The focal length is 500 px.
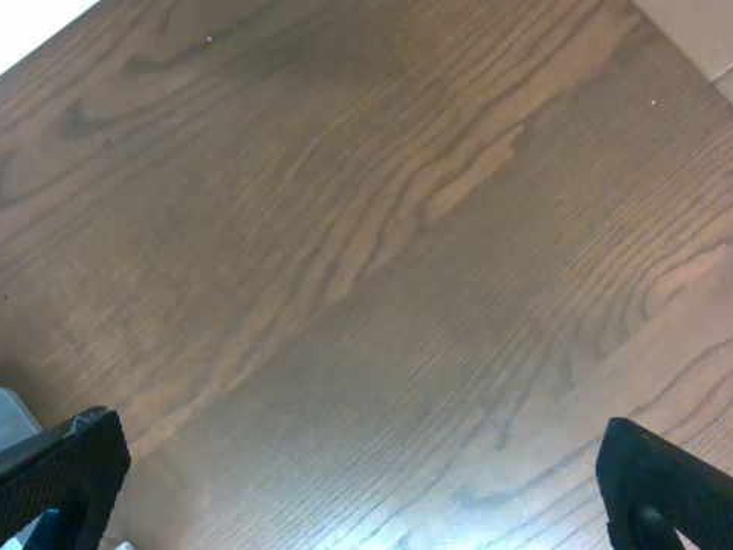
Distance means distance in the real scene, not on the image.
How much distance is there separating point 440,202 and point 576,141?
0.13 meters

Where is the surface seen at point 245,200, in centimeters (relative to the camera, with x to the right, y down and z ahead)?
(-10.5, -6.4, 42.5)

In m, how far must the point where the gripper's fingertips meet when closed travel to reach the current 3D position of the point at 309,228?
0.34

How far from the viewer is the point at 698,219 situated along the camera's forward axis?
0.42 metres

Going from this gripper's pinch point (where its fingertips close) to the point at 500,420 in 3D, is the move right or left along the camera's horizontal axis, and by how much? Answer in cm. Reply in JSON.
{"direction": "right", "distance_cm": 11.2}

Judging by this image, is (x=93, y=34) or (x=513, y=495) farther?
(x=93, y=34)

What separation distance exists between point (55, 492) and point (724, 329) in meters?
0.48

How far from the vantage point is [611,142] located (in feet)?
1.42

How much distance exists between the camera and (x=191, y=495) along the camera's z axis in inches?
15.73

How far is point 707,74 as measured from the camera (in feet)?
1.44

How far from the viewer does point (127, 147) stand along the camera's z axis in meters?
0.43

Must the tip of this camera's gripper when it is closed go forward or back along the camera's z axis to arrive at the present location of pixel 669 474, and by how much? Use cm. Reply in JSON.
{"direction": "back", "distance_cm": 2.1}

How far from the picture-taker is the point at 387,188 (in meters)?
0.43

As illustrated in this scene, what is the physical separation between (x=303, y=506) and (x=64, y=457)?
1.171 ft

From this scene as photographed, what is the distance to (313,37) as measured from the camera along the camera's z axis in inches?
17.33

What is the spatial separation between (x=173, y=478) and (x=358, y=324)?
19.7cm

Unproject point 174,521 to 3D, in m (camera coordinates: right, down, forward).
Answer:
(-0.156, 0.201, 0.397)

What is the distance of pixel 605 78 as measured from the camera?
438 mm

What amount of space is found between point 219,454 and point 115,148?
0.28 meters

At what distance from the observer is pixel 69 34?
1.441ft

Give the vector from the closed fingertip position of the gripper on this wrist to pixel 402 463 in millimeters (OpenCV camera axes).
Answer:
(32, 119, 308)

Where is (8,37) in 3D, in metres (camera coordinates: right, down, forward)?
(-0.308, -0.204, 0.414)

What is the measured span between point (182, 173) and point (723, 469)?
0.51 meters

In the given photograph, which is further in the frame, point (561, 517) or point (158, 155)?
point (158, 155)
